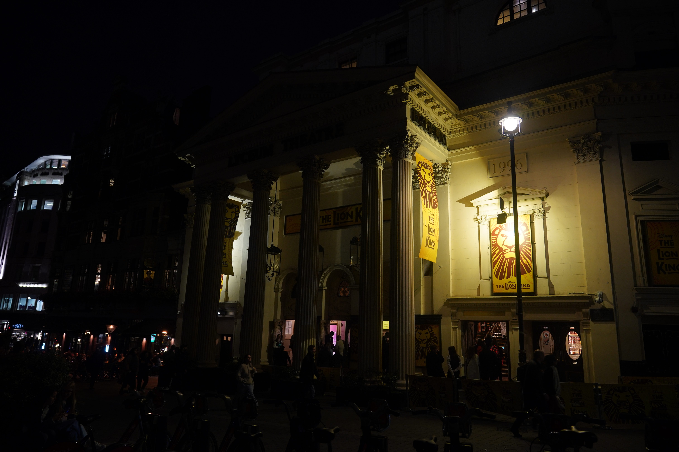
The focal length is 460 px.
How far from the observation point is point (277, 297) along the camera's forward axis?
2273 cm

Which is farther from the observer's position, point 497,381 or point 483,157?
point 483,157

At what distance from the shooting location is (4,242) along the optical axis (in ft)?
186

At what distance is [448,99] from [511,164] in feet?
12.6

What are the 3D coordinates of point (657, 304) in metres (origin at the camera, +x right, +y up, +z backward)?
(9.49, -2.35, -13.79)

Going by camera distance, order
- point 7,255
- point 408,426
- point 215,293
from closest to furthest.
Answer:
point 408,426 < point 215,293 < point 7,255

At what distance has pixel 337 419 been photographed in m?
11.6

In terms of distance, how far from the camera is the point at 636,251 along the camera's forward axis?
568 inches

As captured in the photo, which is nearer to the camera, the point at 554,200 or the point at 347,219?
the point at 554,200

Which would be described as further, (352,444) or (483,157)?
(483,157)

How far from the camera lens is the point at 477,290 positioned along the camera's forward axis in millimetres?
16703

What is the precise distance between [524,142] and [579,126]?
1.81 meters

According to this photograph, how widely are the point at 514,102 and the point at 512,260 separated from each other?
223 inches

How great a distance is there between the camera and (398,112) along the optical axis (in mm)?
15805

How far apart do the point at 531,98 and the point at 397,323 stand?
9.26m

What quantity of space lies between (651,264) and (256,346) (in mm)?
13563

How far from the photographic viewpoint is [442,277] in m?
17.2

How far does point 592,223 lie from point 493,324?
469 cm

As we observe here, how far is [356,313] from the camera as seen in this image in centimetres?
1989

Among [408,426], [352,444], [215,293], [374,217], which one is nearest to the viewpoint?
[352,444]

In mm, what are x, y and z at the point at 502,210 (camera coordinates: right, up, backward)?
(5683, 532, -16125)

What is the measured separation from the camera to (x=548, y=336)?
15.2 meters

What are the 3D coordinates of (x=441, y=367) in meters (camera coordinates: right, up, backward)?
(3.05, -4.24, -13.77)
